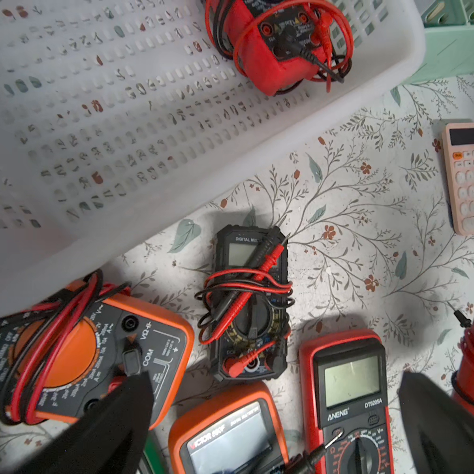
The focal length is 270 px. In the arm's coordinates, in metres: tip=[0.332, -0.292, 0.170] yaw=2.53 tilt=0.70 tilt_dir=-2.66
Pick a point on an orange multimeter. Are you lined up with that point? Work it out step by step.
Orange multimeter: pixel (226, 437)
Where the gripper would land if lowered vertically: (218, 330)
Gap right in the image ≈ 0.009 m
Gap up in the image ≈ -0.072 m
Image right, in the arm's axes = (cos(yaw), sin(yaw)) = (cos(2.53), sin(2.53)) = (-0.819, 0.574)
Image up, in the arm's axes = (-sin(yaw), cos(yaw)) = (-0.574, -0.819)
Move = gap right × image right + gap up × image up = 0.009 × (-0.819, 0.574) + (-0.072) × (-0.574, -0.819) = (0.034, 0.064) m
New position = tip + move = (0.332, -0.292) + (0.034, 0.064) = (0.366, -0.228) m
Length of the move = √(0.034² + 0.064²) = 0.072 m
Lined up (within 0.02 m)? 0.072 ≥ 0.02, so no
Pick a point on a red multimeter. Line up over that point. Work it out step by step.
Red multimeter: pixel (342, 359)
Where the gripper would land if lowered vertically: (218, 330)
Gap right in the image ≈ 0.114 m
Gap up in the image ≈ -0.032 m
Image right, in the arm's axes = (cos(yaw), sin(yaw)) = (cos(2.53), sin(2.53)) = (-0.819, 0.574)
Image up, in the arm's axes = (-sin(yaw), cos(yaw)) = (-0.574, -0.819)
Move = gap right × image right + gap up × image up = 0.114 × (-0.819, 0.574) + (-0.032) × (-0.574, -0.819) = (-0.075, 0.092) m
New position = tip + move = (0.332, -0.292) + (-0.075, 0.092) = (0.257, -0.200) m
Length of the move = √((-0.075)² + 0.092²) = 0.119 m
Lined up before moving (within 0.02 m)? 0.119 ≥ 0.02, so no
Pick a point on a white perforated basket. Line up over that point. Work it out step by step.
White perforated basket: pixel (76, 117)
Where the gripper would land if lowered vertically: (218, 330)
Gap right in the image ≈ -0.111 m
Gap up in the image ≈ 0.155 m
Image right, in the arm's axes = (cos(yaw), sin(yaw)) = (cos(2.53), sin(2.53)) = (-0.819, 0.574)
Image up, in the arm's axes = (-sin(yaw), cos(yaw)) = (-0.574, -0.819)
Move = gap right × image right + gap up × image up = -0.111 × (-0.819, 0.574) + 0.155 × (-0.574, -0.819) = (0.002, -0.191) m
New position = tip + move = (0.332, -0.292) + (0.002, -0.191) = (0.334, -0.483) m
Length of the move = √(0.002² + (-0.191)²) = 0.191 m
Lined up before moving (within 0.02 m)? 0.191 ≥ 0.02, so no
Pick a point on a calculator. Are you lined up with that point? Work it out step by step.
Calculator: pixel (466, 137)
Where the gripper would land if lowered vertically: (218, 330)
Gap right in the image ≈ 0.325 m
Gap up in the image ≈ 0.211 m
Image right, in the arm's axes = (cos(yaw), sin(yaw)) = (cos(2.53), sin(2.53)) = (-0.819, 0.574)
Image up, in the arm's axes = (-sin(yaw), cos(yaw)) = (-0.574, -0.819)
Move = gap right × image right + gap up × image up = 0.325 × (-0.819, 0.574) + 0.211 × (-0.574, -0.819) = (-0.387, 0.014) m
New position = tip + move = (0.332, -0.292) + (-0.387, 0.014) = (-0.055, -0.278) m
Length of the move = √((-0.387)² + 0.014²) = 0.387 m
Lined up (within 0.02 m)? 0.387 ≥ 0.02, so no
